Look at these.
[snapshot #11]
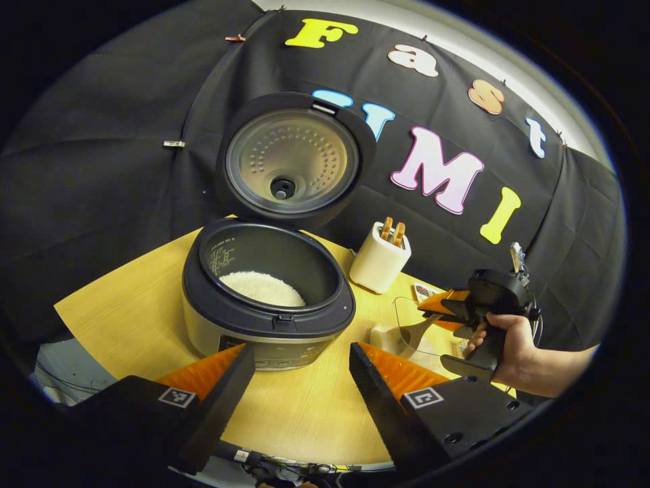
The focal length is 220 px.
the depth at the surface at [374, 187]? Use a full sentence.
The z-distance from the camera to the surface at [374, 187] is 823 mm.
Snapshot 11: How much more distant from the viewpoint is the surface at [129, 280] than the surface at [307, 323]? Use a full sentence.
From the viewpoint, the surface at [129, 280] is farther than the surface at [307, 323] by approximately 71 mm.
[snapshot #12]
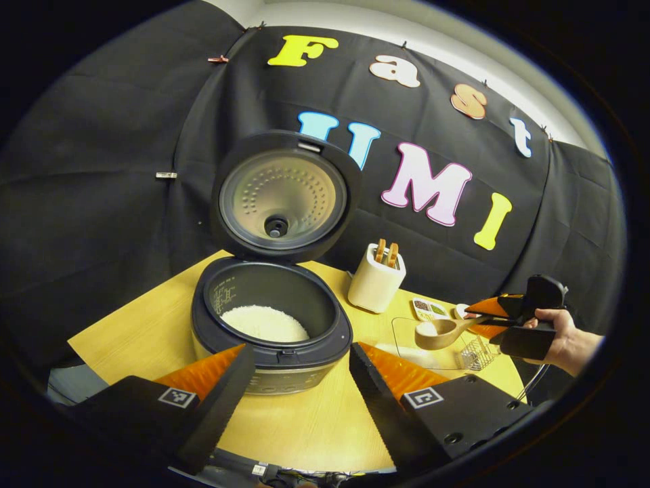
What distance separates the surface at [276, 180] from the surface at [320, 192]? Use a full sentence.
The distance separating the surface at [276, 180] and the surface at [320, 192] is roughly 76 mm.
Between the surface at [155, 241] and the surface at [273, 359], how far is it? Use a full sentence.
The actual distance between the surface at [273, 359] and the surface at [155, 241] is close to 934 mm.
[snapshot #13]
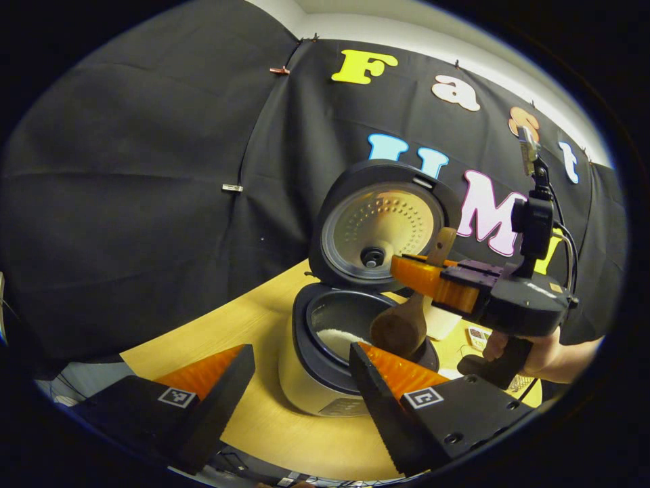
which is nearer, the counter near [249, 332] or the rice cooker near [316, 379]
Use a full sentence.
Comparing the counter near [249, 332] and the rice cooker near [316, 379], the smaller distance from the camera belongs to the rice cooker.
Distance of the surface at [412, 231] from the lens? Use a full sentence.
The depth of the surface at [412, 231] is 353 mm.
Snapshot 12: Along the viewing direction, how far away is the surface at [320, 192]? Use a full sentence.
The range from the camera to the surface at [320, 192] is 349 mm.
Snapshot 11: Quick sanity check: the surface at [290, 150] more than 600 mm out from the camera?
no
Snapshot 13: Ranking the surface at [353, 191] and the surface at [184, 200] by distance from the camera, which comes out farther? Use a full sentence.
From the camera's viewpoint, the farther of the surface at [353, 191] and the surface at [184, 200] is the surface at [184, 200].
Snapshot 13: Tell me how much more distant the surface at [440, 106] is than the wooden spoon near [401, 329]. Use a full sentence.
Relative to the wooden spoon near [401, 329], the surface at [440, 106] is further back by 458 mm.
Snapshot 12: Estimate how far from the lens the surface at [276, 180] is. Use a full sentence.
Relative to the camera, the surface at [276, 180] sits at a depth of 319 mm.
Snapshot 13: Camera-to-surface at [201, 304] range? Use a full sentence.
The estimated depth of the surface at [201, 304] from the camera is 909 mm.
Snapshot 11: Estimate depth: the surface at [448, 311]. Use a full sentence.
Relative to the camera, the surface at [448, 311] sits at a depth of 306 mm.
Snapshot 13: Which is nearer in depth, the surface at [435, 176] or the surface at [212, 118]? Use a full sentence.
Comparing the surface at [435, 176] and the surface at [212, 118], the smaller distance from the camera belongs to the surface at [212, 118].
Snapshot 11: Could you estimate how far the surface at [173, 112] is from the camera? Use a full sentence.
The estimated depth of the surface at [173, 112] from the camera is 565 mm.
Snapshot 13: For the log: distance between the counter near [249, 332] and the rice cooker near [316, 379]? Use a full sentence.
The actual distance between the counter near [249, 332] and the rice cooker near [316, 379] is close to 259 mm.
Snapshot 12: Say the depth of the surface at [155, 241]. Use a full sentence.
The camera depth at the surface at [155, 241] is 774 mm.
